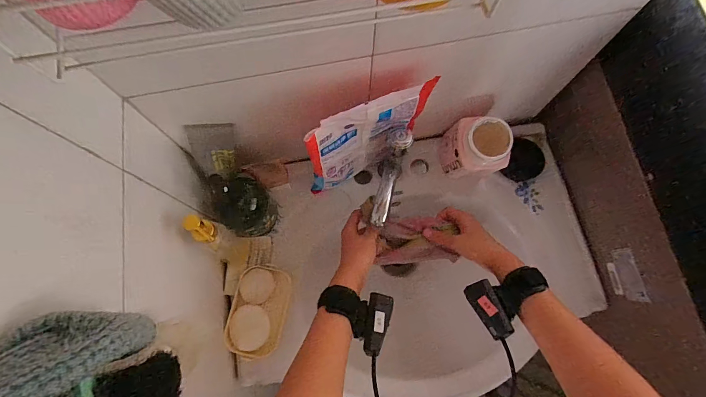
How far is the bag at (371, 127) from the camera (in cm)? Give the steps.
Edges: (303, 139), (439, 79)
Actual size ≈ 22.3 cm
Size in pixels = √((439 - 303)² + (139 - 79)²) = 149 px
Focal length ≈ 330 px
Depth = focal length · actual size / size in pixels = 330 · 22.3 / 149 = 49.4 cm
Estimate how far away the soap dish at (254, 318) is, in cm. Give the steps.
Edges: (271, 265), (245, 359)
Actual size ≈ 15.4 cm
Size in pixels = √((271 - 245)² + (359 - 265)²) = 98 px
Depth = focal length · actual size / size in pixels = 330 · 15.4 / 98 = 51.9 cm
